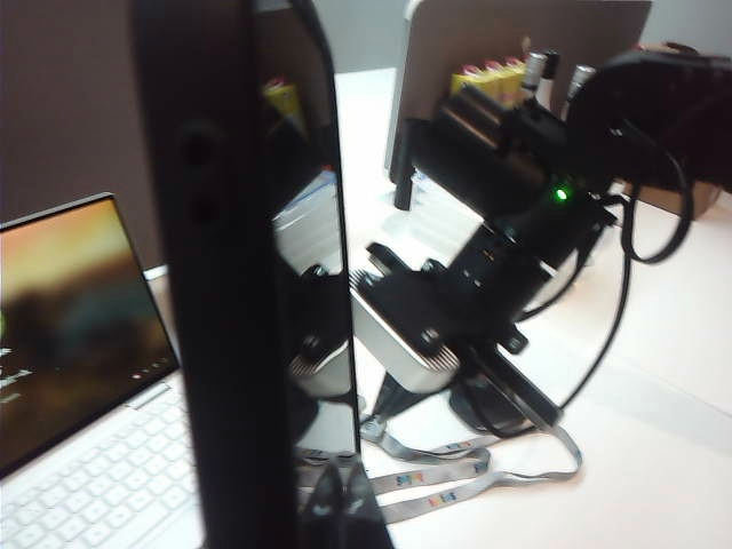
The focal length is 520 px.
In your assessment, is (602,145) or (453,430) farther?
(453,430)

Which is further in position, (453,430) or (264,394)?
(453,430)

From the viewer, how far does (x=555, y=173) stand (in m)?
0.302

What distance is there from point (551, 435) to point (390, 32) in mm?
2361

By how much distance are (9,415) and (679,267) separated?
3.217 feet

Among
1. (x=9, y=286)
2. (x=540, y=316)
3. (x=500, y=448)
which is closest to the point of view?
(x=9, y=286)

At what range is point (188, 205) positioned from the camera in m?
0.064

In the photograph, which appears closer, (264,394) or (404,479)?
(264,394)

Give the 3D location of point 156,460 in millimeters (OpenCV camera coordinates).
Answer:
(-199, 167, 473)

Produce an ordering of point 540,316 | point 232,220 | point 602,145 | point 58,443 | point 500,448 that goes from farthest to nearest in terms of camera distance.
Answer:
point 540,316 > point 500,448 > point 58,443 > point 602,145 > point 232,220

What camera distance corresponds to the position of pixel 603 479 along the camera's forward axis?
524 mm

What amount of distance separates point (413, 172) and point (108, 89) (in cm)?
52.0

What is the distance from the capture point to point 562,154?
0.292 meters

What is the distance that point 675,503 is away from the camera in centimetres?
51.0

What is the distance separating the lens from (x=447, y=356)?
0.295m

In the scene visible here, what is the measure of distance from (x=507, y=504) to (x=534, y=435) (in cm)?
9.6

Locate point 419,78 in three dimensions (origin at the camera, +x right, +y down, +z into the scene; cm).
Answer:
(7.5, -34.2, 90.0)

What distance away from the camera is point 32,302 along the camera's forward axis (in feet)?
1.475

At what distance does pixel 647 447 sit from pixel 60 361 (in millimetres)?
596

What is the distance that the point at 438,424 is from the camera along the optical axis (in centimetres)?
55.4

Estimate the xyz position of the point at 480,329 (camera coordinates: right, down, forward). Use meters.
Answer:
(0.064, 0.033, 0.316)

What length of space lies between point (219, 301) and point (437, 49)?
0.932 metres

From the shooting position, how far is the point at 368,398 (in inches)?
22.46
